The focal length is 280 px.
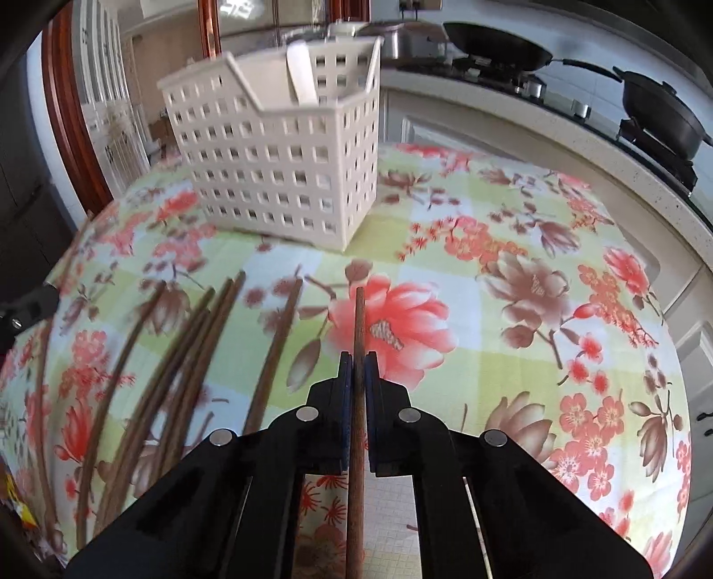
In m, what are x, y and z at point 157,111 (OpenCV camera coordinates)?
(-3.805, -3.453, 3.246)

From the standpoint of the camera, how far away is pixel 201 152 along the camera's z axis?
16.3cm

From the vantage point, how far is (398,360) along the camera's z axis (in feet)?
0.48

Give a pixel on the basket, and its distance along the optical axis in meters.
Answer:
[285,169], 0.157 meters

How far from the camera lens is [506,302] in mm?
169

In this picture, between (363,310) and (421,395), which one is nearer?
(421,395)

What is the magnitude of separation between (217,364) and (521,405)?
0.575ft

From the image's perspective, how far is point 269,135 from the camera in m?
0.14

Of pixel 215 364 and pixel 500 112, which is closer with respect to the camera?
pixel 215 364

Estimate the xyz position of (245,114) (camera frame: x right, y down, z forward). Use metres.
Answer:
(-0.068, -0.109, 0.130)

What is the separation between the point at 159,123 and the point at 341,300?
5.85 meters

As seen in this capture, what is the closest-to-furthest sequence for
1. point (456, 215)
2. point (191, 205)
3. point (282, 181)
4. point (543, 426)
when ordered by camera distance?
point (543, 426) < point (282, 181) < point (456, 215) < point (191, 205)

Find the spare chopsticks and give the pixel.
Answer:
(184,345)

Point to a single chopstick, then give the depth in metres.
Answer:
(359, 321), 0.153 metres

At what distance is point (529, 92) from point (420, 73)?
25.5 centimetres

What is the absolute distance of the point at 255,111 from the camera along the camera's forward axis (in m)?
0.13

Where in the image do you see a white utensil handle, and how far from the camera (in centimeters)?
(303, 80), 15.3 centimeters

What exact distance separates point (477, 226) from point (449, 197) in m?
0.05

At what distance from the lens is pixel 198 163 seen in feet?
0.56

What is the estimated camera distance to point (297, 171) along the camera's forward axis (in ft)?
0.51

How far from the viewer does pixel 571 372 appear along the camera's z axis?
13.1 cm
